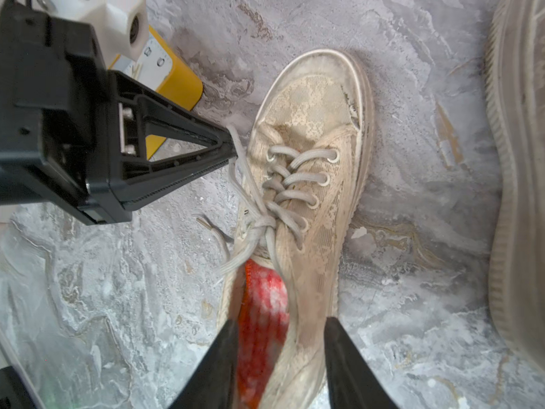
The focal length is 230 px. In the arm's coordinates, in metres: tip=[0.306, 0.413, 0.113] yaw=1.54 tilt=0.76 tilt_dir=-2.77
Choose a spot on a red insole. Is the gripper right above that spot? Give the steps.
Red insole: at (263, 311)
Going straight down, the gripper lands at: (301, 317)
Error right in the picture ≈ -0.029 m
Error up in the picture ≈ -0.002 m
Picture right, in the arm's axes = (cos(yaw), sin(yaw)) = (cos(1.54), sin(1.54)) = (0.031, 1.000)
Picture up, in the arm's axes = (-sin(yaw), cos(yaw)) = (-1.000, 0.031)
Move = error right × picture right + error up × picture up = -0.029 × (0.031, 1.000) + (-0.002) × (-1.000, 0.031) = (0.001, -0.029) m
New position = tip + move = (0.306, 0.413) + (0.001, -0.029) = (0.307, 0.384) m
Length of the move = √(0.001² + (-0.029)²) = 0.029 m
Lined up (within 0.02 m)? 0.029 ≥ 0.02, so no
